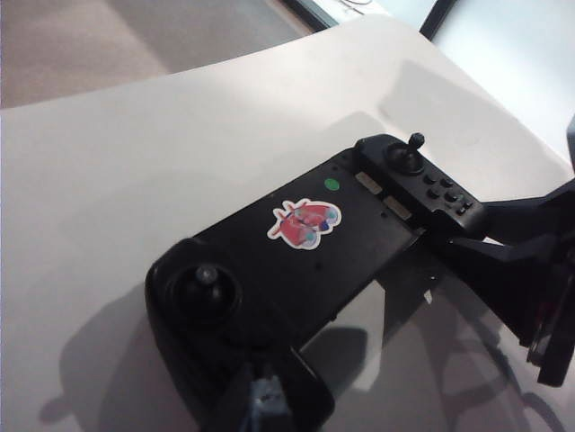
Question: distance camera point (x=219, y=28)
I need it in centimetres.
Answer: Looks like 155.2cm.

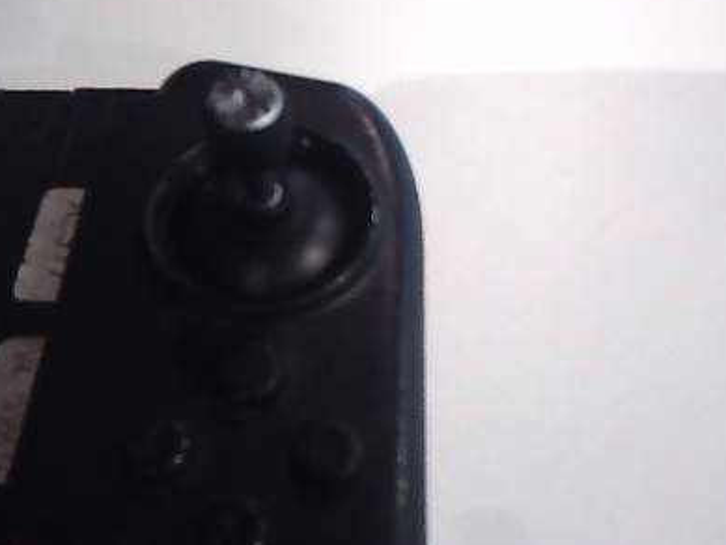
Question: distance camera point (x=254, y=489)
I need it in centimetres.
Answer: Looks like 8.5cm.

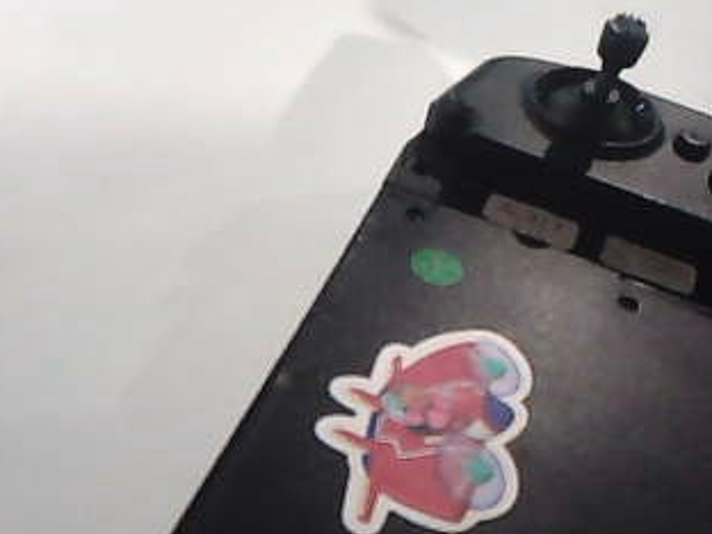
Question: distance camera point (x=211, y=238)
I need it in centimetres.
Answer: Looks like 22.9cm.

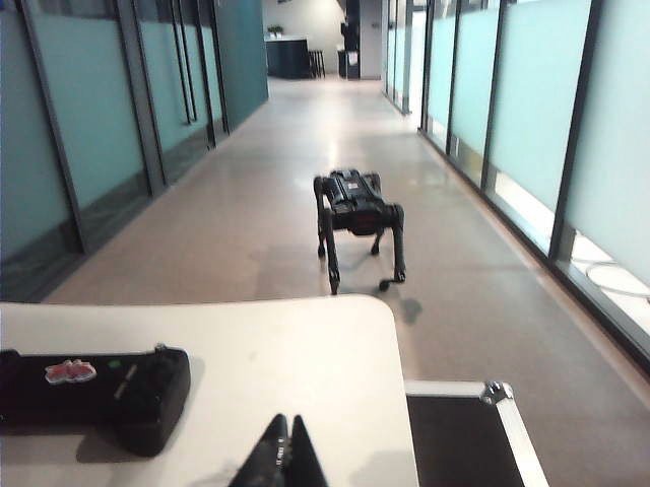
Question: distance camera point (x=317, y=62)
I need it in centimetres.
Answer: Looks like 735.1cm.

